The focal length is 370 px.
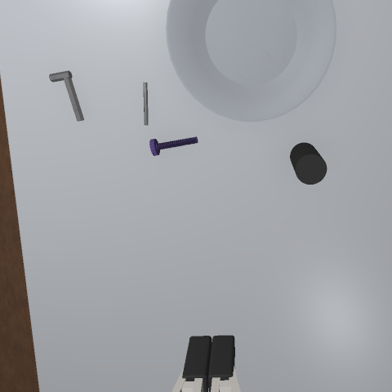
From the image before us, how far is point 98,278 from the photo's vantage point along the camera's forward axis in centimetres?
51.8

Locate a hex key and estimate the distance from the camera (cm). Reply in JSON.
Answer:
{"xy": [70, 90], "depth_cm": 43.3}

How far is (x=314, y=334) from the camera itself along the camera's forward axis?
0.499 metres

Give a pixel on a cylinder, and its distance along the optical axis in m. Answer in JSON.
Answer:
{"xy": [308, 163], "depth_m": 0.361}

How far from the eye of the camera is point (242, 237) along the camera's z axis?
468mm

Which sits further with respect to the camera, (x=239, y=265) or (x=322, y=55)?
(x=239, y=265)

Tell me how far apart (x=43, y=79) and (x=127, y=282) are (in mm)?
267

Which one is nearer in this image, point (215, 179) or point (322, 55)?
point (322, 55)

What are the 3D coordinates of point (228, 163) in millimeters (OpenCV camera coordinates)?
(39, -38, 440)

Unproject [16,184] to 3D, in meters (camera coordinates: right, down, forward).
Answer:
(-0.216, -0.013, 0.490)

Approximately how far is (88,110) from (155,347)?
33.5 cm

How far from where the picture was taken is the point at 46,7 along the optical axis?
416 millimetres

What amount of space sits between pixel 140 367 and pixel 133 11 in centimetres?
47.1

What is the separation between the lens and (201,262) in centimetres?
48.8

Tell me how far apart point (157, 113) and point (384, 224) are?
0.305 meters

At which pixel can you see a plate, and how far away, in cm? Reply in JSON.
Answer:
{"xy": [251, 53], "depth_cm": 39.2}

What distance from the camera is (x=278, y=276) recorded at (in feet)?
1.570

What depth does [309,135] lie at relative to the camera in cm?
41.3

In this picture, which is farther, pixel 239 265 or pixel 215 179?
pixel 239 265

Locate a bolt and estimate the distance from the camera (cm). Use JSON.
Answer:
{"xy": [168, 145], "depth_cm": 43.1}

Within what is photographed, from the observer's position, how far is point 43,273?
528 millimetres
